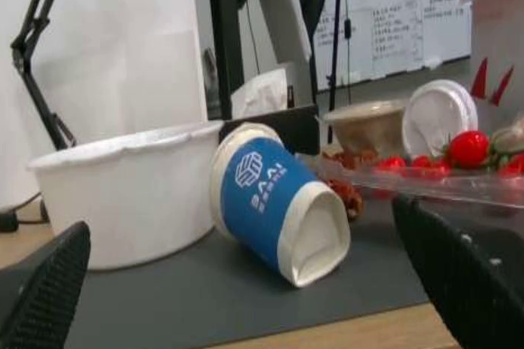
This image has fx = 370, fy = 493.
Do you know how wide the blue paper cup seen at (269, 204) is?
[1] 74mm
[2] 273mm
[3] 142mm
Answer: [1]
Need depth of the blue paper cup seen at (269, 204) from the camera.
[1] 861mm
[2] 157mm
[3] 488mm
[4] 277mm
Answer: [4]
